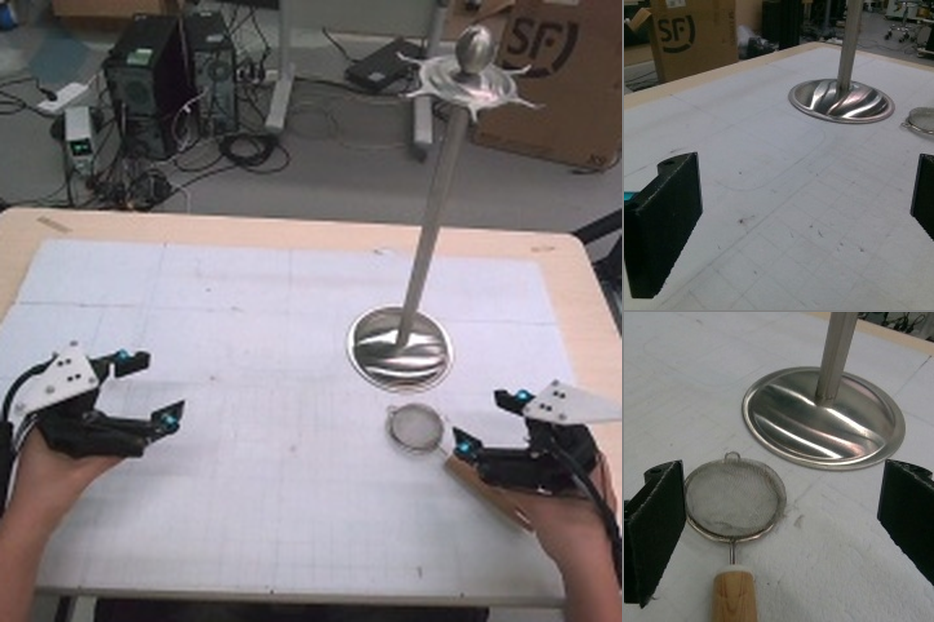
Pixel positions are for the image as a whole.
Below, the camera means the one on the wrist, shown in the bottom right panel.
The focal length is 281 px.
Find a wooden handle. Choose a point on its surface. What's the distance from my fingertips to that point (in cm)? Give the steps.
Where the fingertips would meet: at (774, 488), depth: about 11.2 cm
Wooden handle: at (734, 598), depth: about 13.8 cm
Ahead = object depth - fingertip depth = 13.8 - 11.2 = 2.6 cm
Right of the fingertips: about -1.8 cm
Down from the fingertips: about 5.6 cm
Distance = sqrt(ahead^2 + right^2 + down^2) = sqrt(2.6^2 + (-1.8)^2 + 5.6^2) = 6.4 cm
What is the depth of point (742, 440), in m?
0.23
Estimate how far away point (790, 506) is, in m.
0.19
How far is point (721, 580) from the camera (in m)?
0.15
